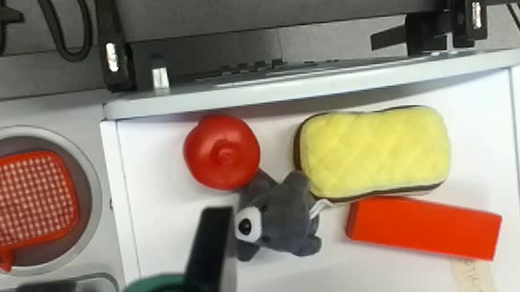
Taking its longest dimension, the yellow plush block measures about 3.4 inches.
Measured point to point, the yellow plush block located at 364,152 and the grey plush animal located at 278,206 are 2.1 inches apart.
The true width of the yellow plush block is 1.7 inches.
From where the picture was taken, the yellow plush block is about 14.2 inches away.
